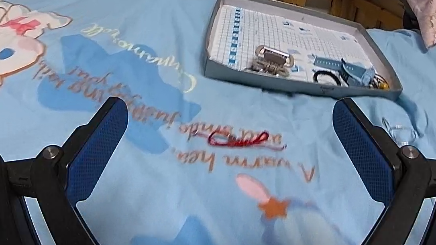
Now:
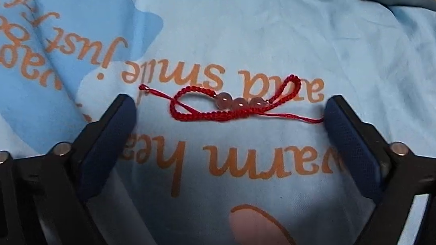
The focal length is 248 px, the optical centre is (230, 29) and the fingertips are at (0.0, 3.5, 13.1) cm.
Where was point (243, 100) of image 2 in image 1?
[241, 139]
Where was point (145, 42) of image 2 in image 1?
[190, 115]
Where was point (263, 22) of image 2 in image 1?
[252, 109]
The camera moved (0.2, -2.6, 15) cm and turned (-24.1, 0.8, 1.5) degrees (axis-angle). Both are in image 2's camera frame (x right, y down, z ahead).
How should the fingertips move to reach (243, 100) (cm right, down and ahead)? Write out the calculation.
Same point in image 1: (241, 139)
Lens distortion: too large to triangulate
Depth by eye: about 11.4 cm
Right of the camera = (x - centre x) * depth / focal length = (243 - 230) * 11.4 / 248 = 0.6 cm
Down from the camera = (y - centre y) * depth / focal length = (100 - 29) * 11.4 / 248 = 3.3 cm
From the fingertips = (right, down, depth) - fingertips = (0.6, 3.3, 11.4) - (0.0, 3.5, 13.1) = (0.6, -0.2, -1.7) cm
Is that point where the fingertips would close? yes
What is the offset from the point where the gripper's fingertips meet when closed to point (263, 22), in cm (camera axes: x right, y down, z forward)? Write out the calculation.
Same point in image 1: (252, 109)
Lens distortion: too large to triangulate
Depth by eye: about 16.0 cm
Right of the camera = (x - centre x) * depth / focal length = (263 - 230) * 16.0 / 248 = 2.1 cm
Down from the camera = (y - centre y) * depth / focal length = (22 - 29) * 16.0 / 248 = -0.5 cm
From the fingertips = (right, down, depth) - fingertips = (2.1, -0.5, 16.0) - (0.0, 3.5, 13.1) = (2.1, -4.0, 2.9) cm
Is that point where the fingertips would close? no
